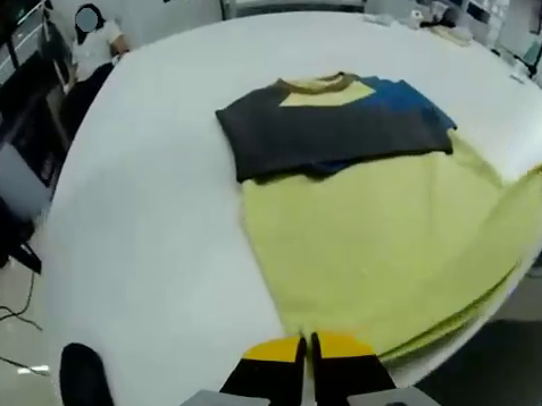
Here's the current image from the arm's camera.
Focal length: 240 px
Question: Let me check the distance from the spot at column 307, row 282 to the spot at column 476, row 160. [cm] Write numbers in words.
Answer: Thirty-one centimetres.

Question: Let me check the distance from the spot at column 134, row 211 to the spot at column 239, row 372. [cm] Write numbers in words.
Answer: Twenty-four centimetres.

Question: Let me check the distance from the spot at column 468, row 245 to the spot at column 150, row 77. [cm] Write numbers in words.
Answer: Sixty-nine centimetres.

